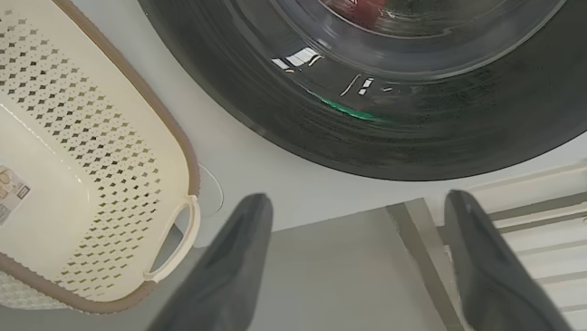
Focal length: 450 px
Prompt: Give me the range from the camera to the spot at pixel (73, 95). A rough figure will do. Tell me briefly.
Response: Its depth is about 487 mm.

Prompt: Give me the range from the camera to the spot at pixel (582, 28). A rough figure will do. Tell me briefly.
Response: Its depth is about 308 mm.

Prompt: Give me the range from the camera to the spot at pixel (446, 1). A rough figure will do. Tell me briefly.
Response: Its depth is about 410 mm.

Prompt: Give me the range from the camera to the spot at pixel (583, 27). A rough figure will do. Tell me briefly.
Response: Its depth is about 307 mm.

